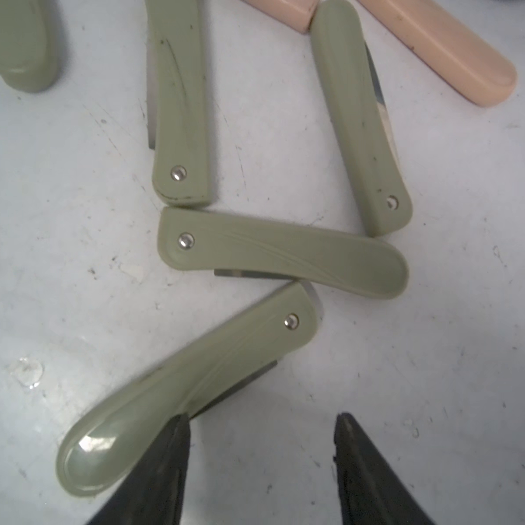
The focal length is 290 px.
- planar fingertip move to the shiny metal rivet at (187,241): Left 2.9 cm, up 4.5 cm.
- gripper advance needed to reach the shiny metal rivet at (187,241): 3.8 cm.
